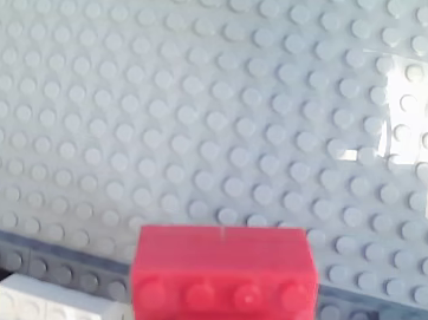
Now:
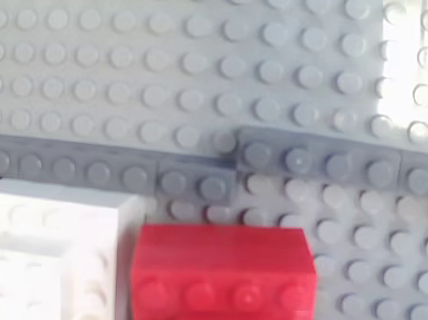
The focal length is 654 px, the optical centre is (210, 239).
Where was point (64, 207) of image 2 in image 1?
[61, 308]
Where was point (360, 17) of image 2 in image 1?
[301, 179]
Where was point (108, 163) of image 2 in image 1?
[97, 275]
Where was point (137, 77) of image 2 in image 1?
[125, 208]
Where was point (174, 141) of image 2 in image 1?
hidden
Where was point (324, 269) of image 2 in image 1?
out of view
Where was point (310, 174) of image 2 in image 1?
hidden
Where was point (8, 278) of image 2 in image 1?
out of view
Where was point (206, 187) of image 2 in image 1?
hidden
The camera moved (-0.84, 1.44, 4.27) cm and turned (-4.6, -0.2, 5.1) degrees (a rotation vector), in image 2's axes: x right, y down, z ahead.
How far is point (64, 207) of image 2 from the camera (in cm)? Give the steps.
In image 1: (61, 308)
Lens distortion: small
With the camera's turn undone = (61, 308) rotated by (4.6, 0.2, -5.1) degrees = (69, 268)
Disparity in y = 268 − 207 = 61 px
Pixels from centre = 268 − 239 = 29 px
Depth = (focal length × move down − pixels from centre × move ahead) / disparity = (654 × 1.44 − 29 × 4.27) / 61 = (941.76 − 123.83) / 61 = 817.93 / 61 = 13.4 cm
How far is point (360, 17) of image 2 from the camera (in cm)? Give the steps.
In image 1: (301, 179)
Lens distortion: too large to triangulate
Depth ≈ 12.2 cm
